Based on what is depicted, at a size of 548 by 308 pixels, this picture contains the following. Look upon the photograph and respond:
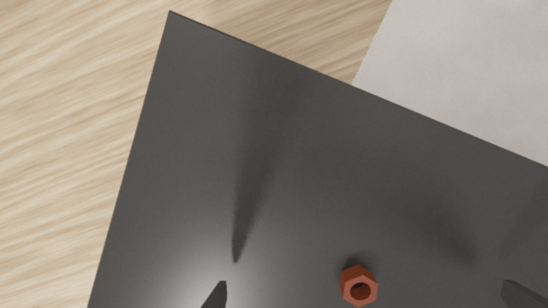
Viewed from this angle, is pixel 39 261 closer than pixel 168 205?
No

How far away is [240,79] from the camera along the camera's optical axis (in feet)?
0.314

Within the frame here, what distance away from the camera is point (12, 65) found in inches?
6.37

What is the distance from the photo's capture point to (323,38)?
15.6cm

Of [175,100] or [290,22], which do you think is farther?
[290,22]

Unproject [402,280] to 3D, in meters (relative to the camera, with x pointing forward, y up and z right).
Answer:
(0.113, -0.052, 0.053)

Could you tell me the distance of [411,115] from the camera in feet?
0.320

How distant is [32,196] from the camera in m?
0.181

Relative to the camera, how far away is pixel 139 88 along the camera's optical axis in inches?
6.45

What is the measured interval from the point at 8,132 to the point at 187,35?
161 millimetres

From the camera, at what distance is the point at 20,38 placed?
158 mm

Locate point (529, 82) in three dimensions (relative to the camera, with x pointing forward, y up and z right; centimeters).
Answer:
(15.9, 4.2, 14.9)

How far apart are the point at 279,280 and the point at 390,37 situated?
141 millimetres

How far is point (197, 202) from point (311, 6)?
0.122 meters

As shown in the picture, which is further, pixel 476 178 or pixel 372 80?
pixel 372 80

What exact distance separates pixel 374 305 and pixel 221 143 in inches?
3.70

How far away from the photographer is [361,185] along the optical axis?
0.341 feet

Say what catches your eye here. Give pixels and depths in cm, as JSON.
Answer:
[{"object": "nut", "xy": [361, 292], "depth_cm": 11.1}, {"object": "box", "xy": [308, 192], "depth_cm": 10.5}]
